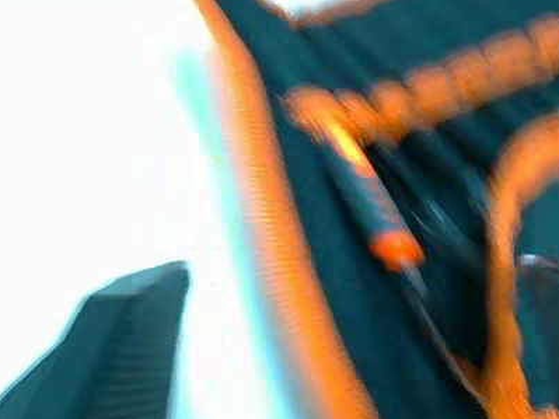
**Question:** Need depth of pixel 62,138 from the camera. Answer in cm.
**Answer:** Approx. 16.8 centimeters.

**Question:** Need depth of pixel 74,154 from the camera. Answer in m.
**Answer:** Approx. 0.163 meters.

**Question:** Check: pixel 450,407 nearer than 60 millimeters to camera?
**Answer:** No.

